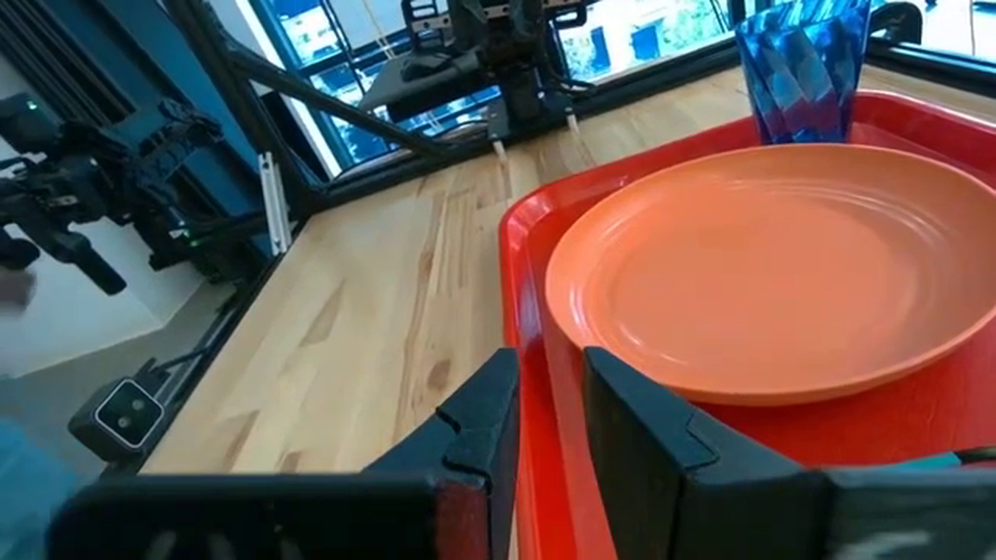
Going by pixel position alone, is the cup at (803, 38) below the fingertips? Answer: No.
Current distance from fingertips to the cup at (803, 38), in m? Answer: 0.370 m from the fingertips.
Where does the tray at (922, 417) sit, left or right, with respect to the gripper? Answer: Right, judging by the image.
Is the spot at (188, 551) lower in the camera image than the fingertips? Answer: Yes.
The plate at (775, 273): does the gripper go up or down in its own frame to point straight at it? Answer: Move down.
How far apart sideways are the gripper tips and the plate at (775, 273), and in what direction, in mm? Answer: Looks like 163 mm to the right.
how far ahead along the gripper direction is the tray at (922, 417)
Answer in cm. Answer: 9.0 cm more.
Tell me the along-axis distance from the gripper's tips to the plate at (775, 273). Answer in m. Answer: I'd say 0.212 m.
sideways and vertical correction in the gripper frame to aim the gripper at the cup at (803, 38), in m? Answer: Aligning the claw with the cup at (803, 38) in the gripper frame takes 0.199 m to the right and 0.093 m up.
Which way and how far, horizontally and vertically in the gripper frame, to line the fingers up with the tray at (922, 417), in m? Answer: You'd move 0.172 m to the right and 0.078 m down.
